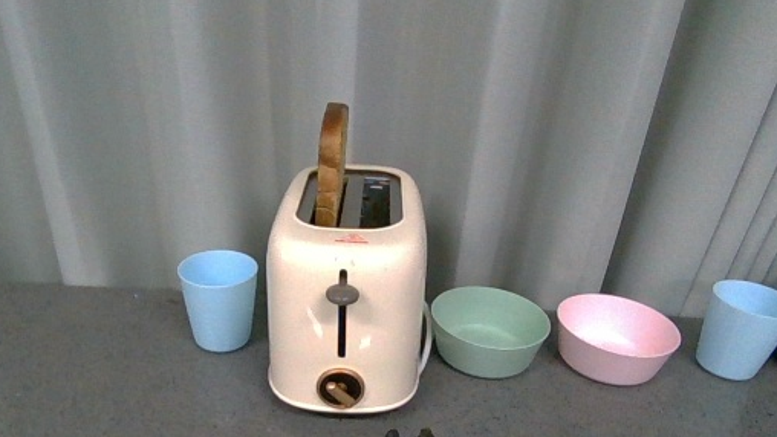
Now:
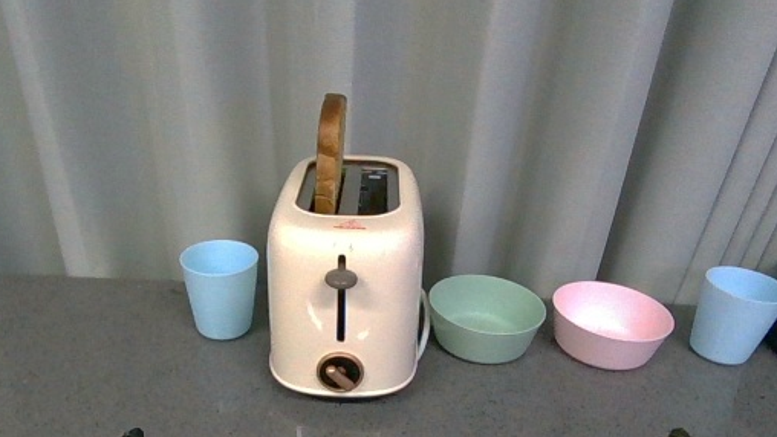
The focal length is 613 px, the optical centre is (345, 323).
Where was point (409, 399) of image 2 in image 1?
[410, 415]
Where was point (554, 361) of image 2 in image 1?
[558, 376]
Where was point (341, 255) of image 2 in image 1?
[343, 270]
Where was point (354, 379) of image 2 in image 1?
[354, 395]
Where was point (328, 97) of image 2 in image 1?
[329, 106]
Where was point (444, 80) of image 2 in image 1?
[448, 88]
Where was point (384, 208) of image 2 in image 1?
[386, 220]
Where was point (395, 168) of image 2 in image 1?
[397, 179]
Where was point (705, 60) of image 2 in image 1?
[714, 70]
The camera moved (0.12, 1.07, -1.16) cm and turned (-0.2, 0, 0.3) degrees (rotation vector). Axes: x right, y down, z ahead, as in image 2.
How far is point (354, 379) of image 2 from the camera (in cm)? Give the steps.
In image 1: (354, 395)
Lens distortion: small
With the camera's turn undone = (354, 395) rotated by (0.2, 0, -0.3) degrees = (354, 393)
Shift in y = 393 - 379 = 14 px
Pixels from centre = 393 - 323 = 70 px
Depth = (focal length * move down - pixels from centre * move ahead) / shift = (613 * 1.07 - 70 * (-1.16)) / 14 = (655.91 - (-81.2)) / 14 = 737.11 / 14 = 52.7 cm
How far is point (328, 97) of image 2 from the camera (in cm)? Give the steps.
In image 1: (329, 106)
Lens distortion: small
With the camera's turn undone = (329, 106) rotated by (0.2, 0, -0.3) degrees = (328, 104)
Shift in y = 104 - 97 = 7 px, too small to triangulate
Depth: about 54.3 cm
